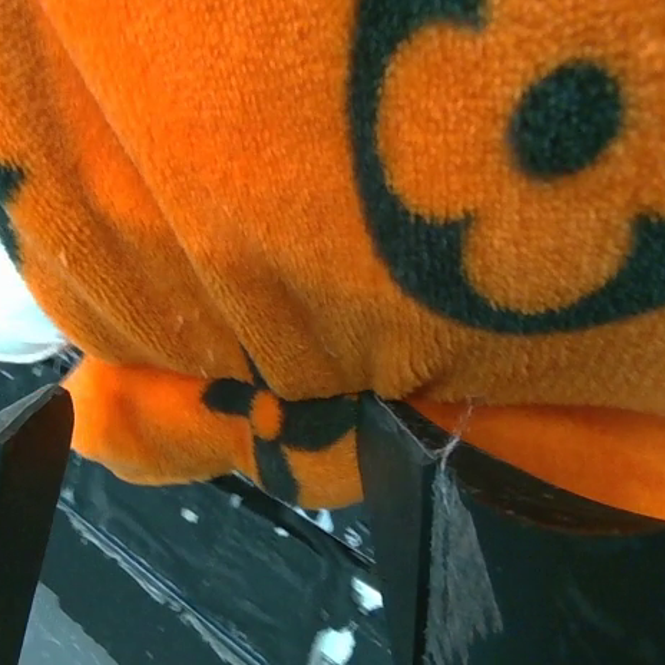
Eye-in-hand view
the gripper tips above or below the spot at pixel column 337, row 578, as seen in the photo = above
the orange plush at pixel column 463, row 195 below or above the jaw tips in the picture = above
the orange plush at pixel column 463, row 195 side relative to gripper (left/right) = right
